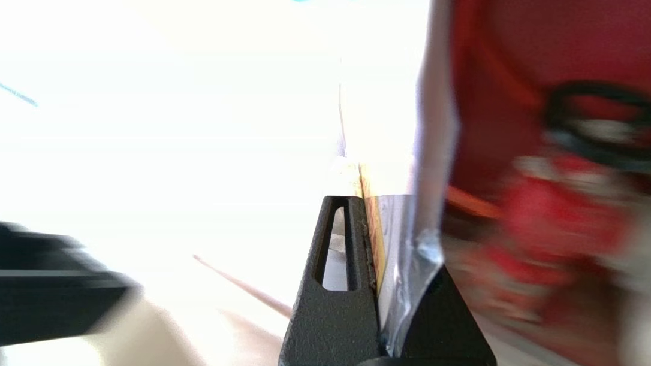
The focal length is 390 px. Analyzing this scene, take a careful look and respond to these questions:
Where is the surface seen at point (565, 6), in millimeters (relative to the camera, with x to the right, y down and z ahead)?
(244, -180, 389)

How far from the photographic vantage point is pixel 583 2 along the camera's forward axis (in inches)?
14.97

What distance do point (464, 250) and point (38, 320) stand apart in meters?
0.49

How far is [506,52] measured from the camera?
1.413 feet

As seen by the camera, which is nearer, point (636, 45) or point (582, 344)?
point (636, 45)

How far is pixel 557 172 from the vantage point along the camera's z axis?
385 millimetres

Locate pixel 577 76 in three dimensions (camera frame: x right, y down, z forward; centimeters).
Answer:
(26.5, -11.2, 40.2)

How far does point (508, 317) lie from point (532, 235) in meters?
0.15

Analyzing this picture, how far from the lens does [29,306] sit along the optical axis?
240mm

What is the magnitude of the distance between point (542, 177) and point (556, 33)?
15.2 centimetres

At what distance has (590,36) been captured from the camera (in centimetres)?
38.6

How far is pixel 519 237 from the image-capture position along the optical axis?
432mm

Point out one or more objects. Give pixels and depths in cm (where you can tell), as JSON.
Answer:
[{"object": "valve", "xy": [549, 227], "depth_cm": 38.9}, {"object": "inspection card", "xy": [394, 252]}]

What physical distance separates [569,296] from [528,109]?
279 mm

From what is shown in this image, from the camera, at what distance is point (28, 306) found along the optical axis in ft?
0.78

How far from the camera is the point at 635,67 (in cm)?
37.4
